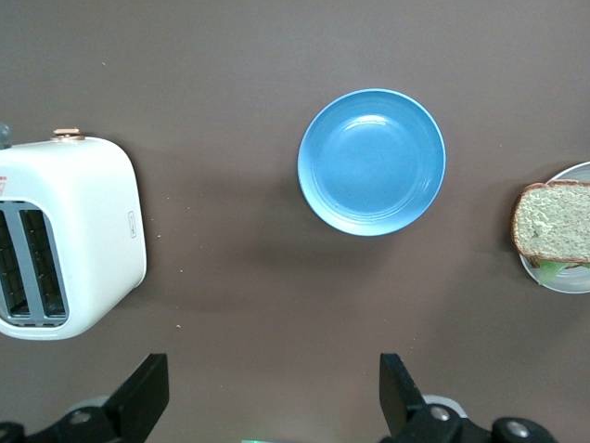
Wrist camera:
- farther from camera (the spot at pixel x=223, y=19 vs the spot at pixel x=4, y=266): The spot at pixel x=223, y=19.
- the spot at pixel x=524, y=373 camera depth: 59.9 centimetres.
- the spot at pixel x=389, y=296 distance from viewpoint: 56.8 centimetres.
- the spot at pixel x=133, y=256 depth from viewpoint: 50.8 centimetres.
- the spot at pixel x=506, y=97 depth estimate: 47.8 centimetres.
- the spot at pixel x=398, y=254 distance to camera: 54.6 centimetres.
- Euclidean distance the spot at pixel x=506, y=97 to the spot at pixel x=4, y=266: 65.3 centimetres.
